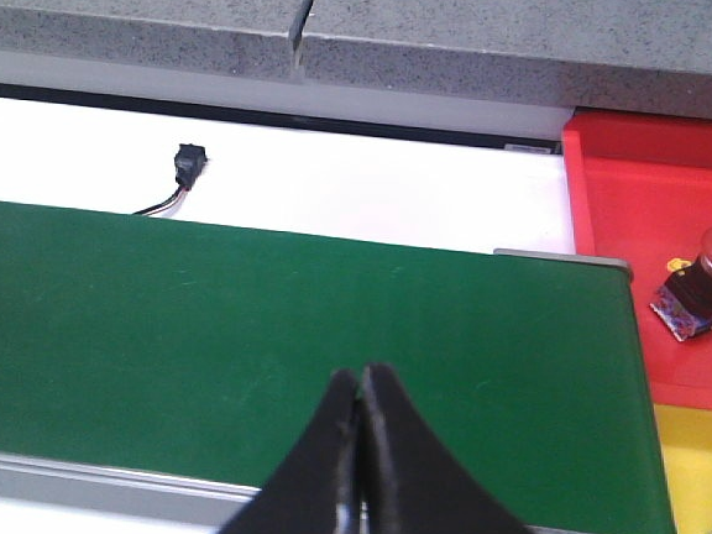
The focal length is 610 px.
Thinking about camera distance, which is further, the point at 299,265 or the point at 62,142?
the point at 62,142

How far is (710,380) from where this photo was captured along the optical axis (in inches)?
15.05

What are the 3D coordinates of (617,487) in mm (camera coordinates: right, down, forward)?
(116, 98, 275)

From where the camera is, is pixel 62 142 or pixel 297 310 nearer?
pixel 297 310

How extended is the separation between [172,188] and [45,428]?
236mm

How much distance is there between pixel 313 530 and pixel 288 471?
1.4 centimetres

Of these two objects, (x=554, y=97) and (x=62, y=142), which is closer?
(x=554, y=97)

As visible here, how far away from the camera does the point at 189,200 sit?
47.3 centimetres

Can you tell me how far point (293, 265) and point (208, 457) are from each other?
0.114 m

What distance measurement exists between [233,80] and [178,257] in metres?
0.217

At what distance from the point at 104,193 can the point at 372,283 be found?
0.256 metres

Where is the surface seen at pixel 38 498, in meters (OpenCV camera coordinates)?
(-0.168, 0.123, 0.330)

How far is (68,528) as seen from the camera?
0.328 metres

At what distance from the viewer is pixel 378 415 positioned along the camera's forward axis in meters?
0.092

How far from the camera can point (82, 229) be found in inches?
14.20

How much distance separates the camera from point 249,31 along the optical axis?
451 millimetres

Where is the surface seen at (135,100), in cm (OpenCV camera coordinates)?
(-19.7, -14.8, 54.2)

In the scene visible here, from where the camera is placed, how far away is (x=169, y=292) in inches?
13.21

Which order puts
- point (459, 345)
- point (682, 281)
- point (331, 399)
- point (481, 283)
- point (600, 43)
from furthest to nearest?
point (600, 43), point (682, 281), point (481, 283), point (459, 345), point (331, 399)

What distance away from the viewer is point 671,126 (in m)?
0.472

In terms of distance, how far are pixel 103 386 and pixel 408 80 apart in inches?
12.06

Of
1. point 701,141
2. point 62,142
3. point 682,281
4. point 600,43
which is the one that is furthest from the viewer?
point 62,142

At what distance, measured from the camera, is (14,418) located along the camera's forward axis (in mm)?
291
